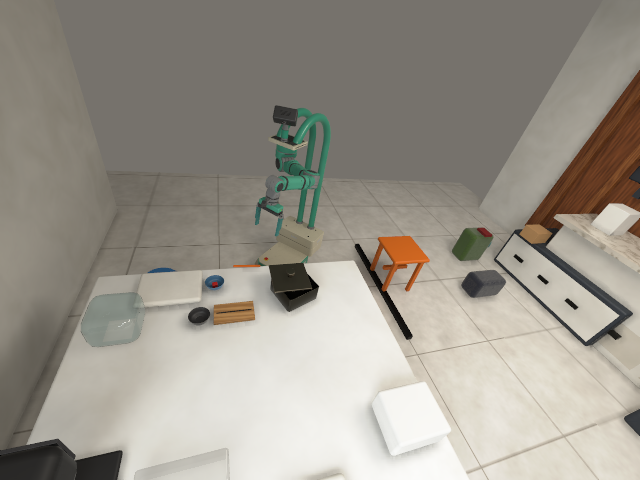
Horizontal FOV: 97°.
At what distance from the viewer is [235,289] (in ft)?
5.744

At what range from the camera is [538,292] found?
3256 mm

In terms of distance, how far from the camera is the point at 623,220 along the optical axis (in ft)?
9.121

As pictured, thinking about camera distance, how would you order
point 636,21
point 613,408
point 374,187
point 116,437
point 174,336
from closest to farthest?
point 116,437, point 174,336, point 613,408, point 636,21, point 374,187

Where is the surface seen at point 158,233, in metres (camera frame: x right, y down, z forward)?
(-1.758, -0.071, 3.089)

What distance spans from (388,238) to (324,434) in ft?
6.626

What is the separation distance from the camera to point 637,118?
295.5 centimetres

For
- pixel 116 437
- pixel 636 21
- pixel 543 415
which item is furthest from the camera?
pixel 636 21

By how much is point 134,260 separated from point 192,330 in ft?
5.560

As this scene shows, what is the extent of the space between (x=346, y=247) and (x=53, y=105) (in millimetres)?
2883

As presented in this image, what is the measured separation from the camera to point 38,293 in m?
1.850

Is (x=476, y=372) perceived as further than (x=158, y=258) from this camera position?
No

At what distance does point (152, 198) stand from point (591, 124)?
5.455 m

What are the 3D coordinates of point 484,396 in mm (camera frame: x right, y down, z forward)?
(1304, 1241, 2250)

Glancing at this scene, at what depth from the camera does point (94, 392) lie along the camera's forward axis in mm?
1193

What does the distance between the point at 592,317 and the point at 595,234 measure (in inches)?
32.45

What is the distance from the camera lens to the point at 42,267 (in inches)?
74.80

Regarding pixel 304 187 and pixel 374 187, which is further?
pixel 374 187

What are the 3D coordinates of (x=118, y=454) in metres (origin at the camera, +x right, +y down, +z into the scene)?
(-0.733, 0.780, 1.032)

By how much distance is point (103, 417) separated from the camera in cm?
113.1

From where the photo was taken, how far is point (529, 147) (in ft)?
13.516

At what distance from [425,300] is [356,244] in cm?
100.6

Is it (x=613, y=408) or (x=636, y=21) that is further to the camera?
(x=636, y=21)
